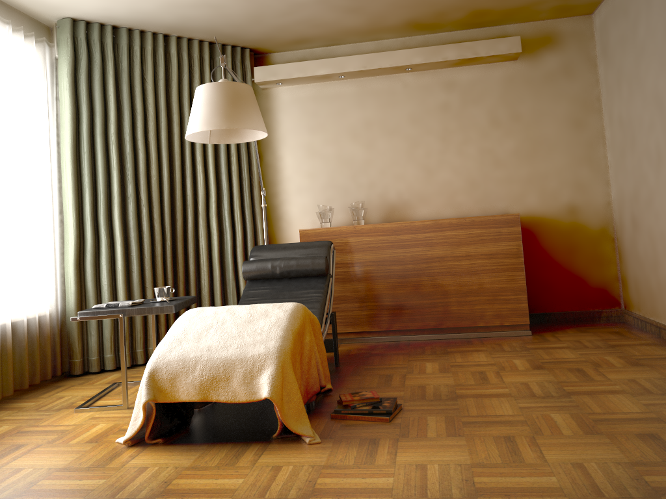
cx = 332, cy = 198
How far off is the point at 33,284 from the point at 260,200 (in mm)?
1823

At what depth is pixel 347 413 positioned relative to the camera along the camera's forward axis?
2.58m

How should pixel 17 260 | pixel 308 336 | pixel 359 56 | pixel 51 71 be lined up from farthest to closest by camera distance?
pixel 359 56 > pixel 51 71 > pixel 17 260 > pixel 308 336

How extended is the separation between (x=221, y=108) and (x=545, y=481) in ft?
7.16

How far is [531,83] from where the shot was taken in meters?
4.72

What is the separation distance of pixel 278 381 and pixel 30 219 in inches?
88.1

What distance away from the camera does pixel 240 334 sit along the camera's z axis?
2534 mm

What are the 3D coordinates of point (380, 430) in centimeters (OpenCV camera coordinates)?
(20, 97, 240)

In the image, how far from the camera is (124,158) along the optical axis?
13.7ft

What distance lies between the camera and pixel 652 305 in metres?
3.93

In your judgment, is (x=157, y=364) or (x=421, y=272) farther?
(x=421, y=272)

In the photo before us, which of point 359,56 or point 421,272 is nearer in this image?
point 421,272

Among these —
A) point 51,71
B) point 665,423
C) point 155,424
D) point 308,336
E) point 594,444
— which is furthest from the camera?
point 51,71

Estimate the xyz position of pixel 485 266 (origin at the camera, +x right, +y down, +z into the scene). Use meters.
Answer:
(1.13, 0.51, 4.27)

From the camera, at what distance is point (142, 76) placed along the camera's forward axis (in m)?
4.38

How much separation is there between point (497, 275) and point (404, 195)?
104 centimetres

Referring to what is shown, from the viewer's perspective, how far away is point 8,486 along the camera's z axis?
6.83 ft

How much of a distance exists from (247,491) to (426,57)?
3.60 m

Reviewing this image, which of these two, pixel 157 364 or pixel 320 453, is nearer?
pixel 320 453

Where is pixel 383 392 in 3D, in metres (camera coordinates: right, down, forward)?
(0.26, 1.01, 2.98)

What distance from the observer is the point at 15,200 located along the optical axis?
11.6 feet

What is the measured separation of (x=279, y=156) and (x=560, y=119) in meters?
2.36

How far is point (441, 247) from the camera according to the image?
4326mm
